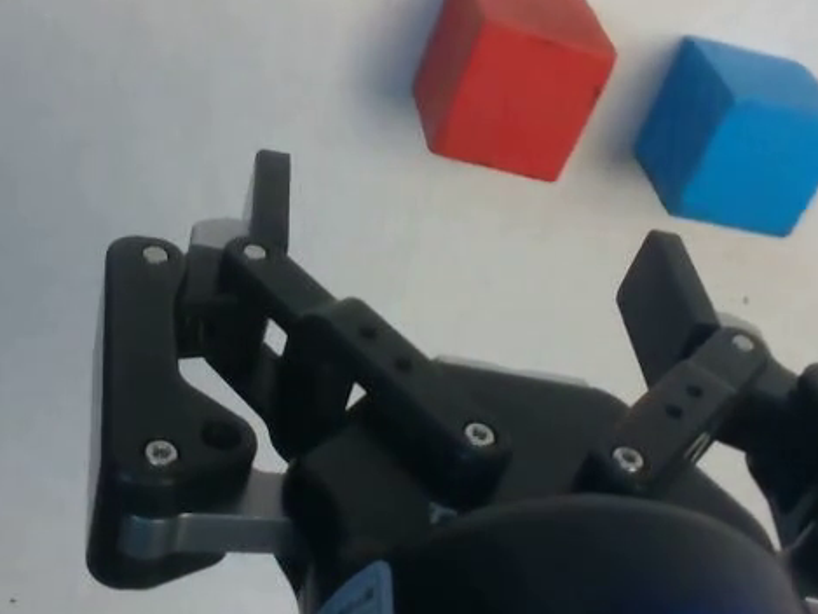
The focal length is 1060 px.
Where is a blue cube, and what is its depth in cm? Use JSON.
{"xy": [743, 135], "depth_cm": 36.8}
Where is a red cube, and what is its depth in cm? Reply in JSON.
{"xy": [518, 56], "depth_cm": 34.2}
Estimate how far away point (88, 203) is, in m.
0.427
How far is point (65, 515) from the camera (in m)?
0.550
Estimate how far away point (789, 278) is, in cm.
47.7
